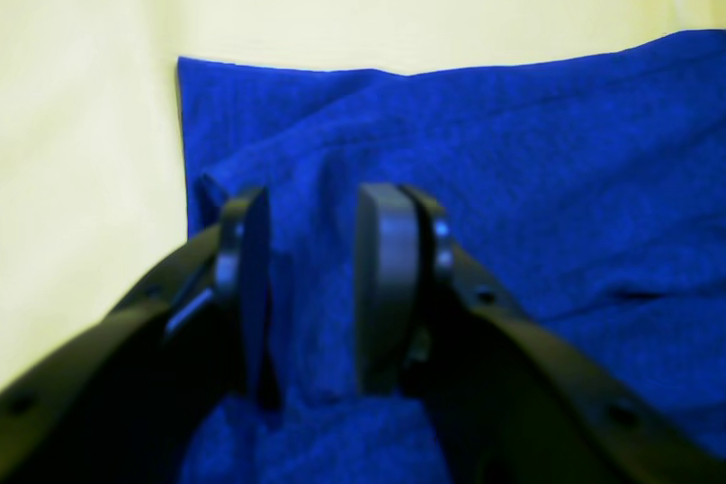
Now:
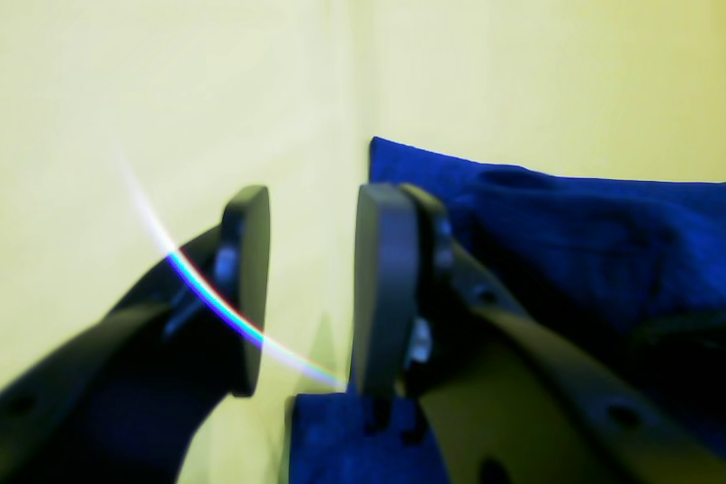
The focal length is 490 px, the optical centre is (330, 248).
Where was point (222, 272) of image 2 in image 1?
on the gripper
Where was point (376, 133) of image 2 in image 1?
[181, 52]
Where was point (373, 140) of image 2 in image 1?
[179, 62]
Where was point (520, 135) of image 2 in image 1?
[369, 23]
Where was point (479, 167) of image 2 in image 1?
[325, 78]
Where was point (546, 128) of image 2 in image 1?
[401, 8]
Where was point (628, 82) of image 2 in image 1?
out of view
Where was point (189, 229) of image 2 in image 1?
out of view
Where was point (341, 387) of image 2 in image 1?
hidden
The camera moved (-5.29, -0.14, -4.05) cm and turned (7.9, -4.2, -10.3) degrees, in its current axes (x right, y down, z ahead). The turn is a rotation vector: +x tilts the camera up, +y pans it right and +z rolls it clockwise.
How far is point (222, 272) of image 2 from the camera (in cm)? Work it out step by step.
Match in image 1: it moves with the camera, so can't triangulate
Depth ≈ 9.0 cm
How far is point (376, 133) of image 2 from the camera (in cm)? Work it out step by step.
Match in image 1: (181, 52)
Lens distortion: small
Without the rotation = (181, 52) rotated by (-7.9, 4.2, 10.3) degrees = (254, 110)
Parallax in x = 254 − 376 = -122 px
Pixels from centre = 254 − 330 = -76 px
Depth = (focal length × move right − pixels from centre × move ahead) / parallax = (490 × (-5.29) − (-76) × (-4.05)) / (-122) = (-2592.1 − 307.8) / (-122) = -2899.9 / (-122) = 23.8 cm
